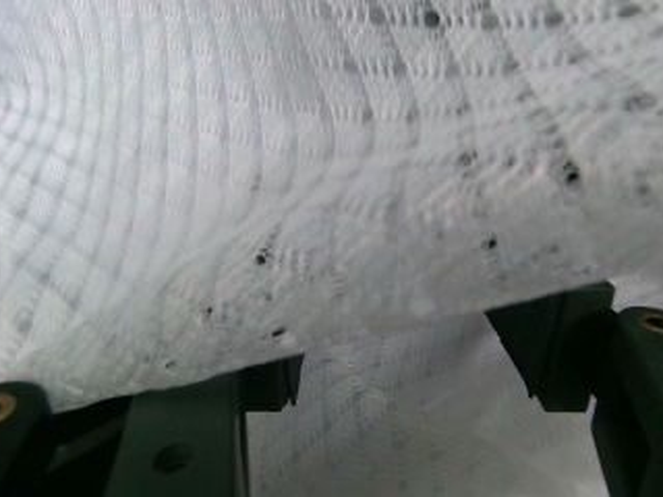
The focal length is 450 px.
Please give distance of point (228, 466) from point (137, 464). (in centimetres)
1.0 cm
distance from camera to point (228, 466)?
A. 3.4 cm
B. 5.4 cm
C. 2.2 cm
B
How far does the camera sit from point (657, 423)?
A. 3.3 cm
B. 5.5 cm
B
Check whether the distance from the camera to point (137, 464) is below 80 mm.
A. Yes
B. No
A
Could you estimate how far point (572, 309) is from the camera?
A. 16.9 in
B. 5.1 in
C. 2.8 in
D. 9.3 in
C
